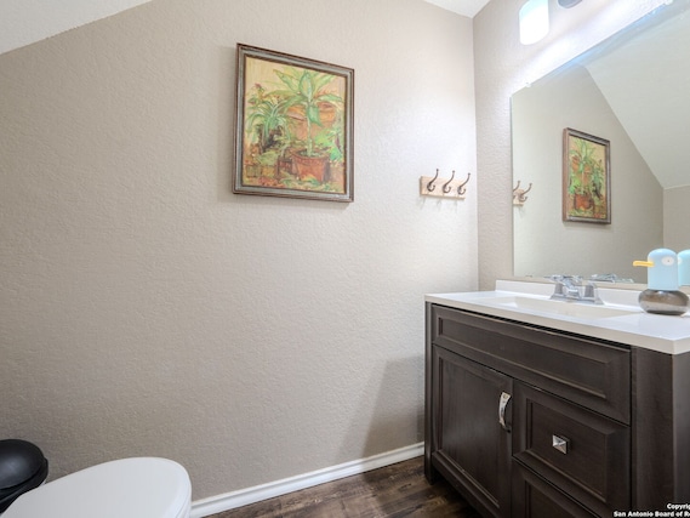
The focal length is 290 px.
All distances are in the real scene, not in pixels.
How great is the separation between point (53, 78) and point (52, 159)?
11.7 inches

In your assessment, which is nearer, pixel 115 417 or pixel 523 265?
pixel 115 417

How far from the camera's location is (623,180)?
121 cm

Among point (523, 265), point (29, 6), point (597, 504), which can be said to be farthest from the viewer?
point (523, 265)

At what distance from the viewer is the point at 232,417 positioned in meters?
1.22

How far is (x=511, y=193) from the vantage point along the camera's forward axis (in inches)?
61.8

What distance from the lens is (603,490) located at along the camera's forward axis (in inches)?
29.7

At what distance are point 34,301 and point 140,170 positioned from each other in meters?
0.59

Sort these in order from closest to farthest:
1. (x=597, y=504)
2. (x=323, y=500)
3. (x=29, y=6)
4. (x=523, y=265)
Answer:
(x=597, y=504) → (x=29, y=6) → (x=323, y=500) → (x=523, y=265)

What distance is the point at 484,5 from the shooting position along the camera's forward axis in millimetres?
1671

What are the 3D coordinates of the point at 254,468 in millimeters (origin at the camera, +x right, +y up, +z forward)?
(-398, -908, 1247)

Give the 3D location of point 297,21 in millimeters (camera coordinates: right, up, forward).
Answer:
(-223, 1093, 1336)

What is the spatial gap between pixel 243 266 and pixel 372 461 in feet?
3.77

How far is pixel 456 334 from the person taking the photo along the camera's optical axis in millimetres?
1215

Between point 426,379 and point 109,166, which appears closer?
point 109,166

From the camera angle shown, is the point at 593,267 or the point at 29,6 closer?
the point at 29,6

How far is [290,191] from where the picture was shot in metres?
1.30

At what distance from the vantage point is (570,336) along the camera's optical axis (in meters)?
0.83

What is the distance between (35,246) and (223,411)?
930mm

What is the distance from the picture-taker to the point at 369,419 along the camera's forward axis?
1.47 metres

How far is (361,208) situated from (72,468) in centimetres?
155

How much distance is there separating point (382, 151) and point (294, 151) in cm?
47

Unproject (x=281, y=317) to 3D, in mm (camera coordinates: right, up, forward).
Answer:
(-288, -261, 1301)
